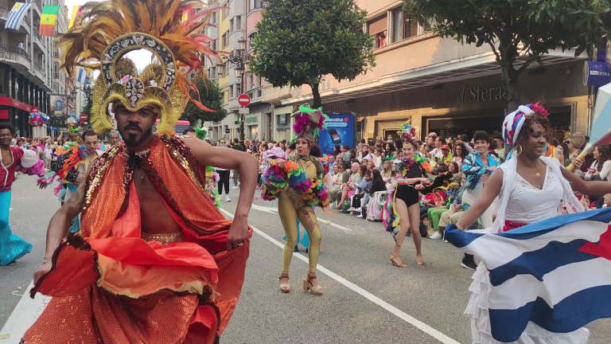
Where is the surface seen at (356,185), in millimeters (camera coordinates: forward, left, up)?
(13789, -1404, -381)

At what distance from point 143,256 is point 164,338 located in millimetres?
426

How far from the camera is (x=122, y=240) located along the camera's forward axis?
2.50m

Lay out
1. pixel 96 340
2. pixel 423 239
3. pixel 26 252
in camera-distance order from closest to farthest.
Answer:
pixel 96 340
pixel 26 252
pixel 423 239

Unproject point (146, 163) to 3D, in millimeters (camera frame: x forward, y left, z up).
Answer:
(2996, 944, 50)

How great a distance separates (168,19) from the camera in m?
3.25

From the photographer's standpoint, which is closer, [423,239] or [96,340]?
[96,340]

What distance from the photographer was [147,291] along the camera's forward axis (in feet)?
8.16

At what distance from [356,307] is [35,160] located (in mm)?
5448

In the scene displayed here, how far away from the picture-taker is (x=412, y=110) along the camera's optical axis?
23.0m

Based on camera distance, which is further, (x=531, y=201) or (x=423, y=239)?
(x=423, y=239)

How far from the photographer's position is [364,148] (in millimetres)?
16375

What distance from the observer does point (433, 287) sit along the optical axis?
20.7 feet

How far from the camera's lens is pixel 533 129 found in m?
3.72

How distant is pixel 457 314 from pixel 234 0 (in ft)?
153

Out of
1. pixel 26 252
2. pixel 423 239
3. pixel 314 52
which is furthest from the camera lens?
pixel 314 52

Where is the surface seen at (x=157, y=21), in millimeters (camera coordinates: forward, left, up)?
(3227, 950, 966)

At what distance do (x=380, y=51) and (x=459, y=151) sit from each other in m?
14.5

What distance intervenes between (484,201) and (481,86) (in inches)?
633

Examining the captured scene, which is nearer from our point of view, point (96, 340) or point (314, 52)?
point (96, 340)

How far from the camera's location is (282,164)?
6.24 metres

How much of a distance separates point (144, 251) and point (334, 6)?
17.2m

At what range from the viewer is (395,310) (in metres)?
5.35
